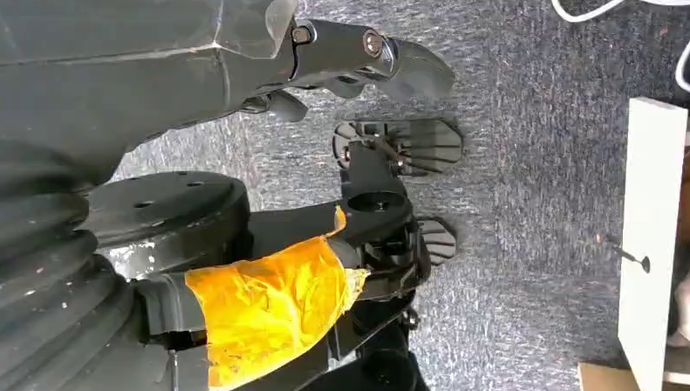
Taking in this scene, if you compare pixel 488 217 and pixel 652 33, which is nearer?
pixel 652 33

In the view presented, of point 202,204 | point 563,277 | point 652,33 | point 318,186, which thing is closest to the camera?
point 202,204

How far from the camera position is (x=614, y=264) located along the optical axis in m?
0.583

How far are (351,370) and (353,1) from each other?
21.92 inches

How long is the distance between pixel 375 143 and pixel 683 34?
43.2 centimetres

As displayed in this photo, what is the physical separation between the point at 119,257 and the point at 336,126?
579 millimetres

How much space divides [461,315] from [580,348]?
212 mm

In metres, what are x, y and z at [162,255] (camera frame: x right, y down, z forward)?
(-0.082, 0.027, 0.169)

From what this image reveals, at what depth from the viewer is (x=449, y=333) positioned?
2.489 feet

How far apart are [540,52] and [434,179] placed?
25.1 centimetres

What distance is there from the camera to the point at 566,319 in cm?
64.6

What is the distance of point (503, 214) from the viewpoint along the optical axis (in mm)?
627

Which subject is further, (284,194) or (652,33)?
(284,194)

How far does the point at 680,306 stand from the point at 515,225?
0.235m

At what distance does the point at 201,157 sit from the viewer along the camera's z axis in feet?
2.906

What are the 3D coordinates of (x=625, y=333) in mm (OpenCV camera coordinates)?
(445, 220, 576)

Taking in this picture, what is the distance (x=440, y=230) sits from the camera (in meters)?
0.678

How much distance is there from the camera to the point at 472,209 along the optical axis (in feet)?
2.123

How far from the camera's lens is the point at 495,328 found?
70.9 centimetres

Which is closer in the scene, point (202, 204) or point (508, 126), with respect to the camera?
point (202, 204)

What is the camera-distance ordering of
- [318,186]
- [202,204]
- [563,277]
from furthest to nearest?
[318,186] > [563,277] > [202,204]

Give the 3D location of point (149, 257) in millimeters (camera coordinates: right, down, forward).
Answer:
(-86, 27, 166)

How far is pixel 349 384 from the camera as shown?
35.0 centimetres
